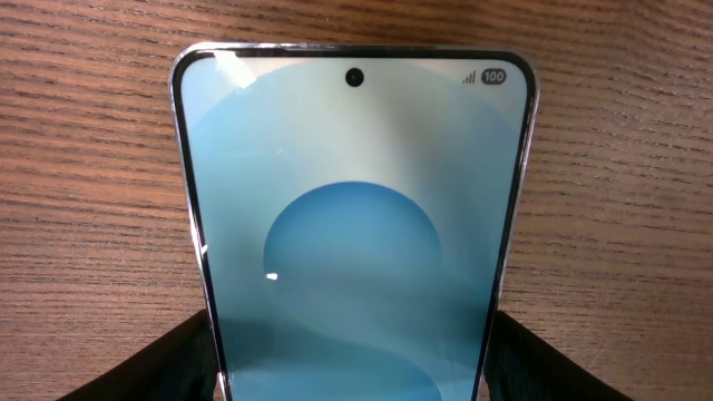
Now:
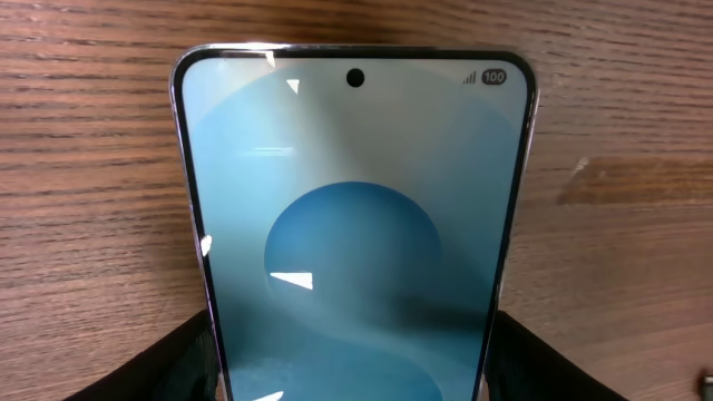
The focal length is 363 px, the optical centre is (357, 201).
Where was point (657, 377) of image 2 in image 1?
out of view
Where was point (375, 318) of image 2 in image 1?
moved
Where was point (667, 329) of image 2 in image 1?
out of view
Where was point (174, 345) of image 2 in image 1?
on the gripper
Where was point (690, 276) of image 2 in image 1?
out of view
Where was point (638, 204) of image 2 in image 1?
out of view
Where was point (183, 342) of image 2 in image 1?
on the gripper
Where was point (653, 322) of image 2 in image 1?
out of view
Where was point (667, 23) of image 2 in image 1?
out of view
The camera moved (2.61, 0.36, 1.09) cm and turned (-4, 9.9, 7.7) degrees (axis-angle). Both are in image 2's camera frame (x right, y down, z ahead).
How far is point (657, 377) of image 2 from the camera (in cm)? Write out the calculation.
In image 1: out of view, so can't triangulate
Depth ~ 20.2 cm
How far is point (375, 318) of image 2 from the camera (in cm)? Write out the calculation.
In image 1: it moved, so can't triangulate
Depth ~ 8.3 cm
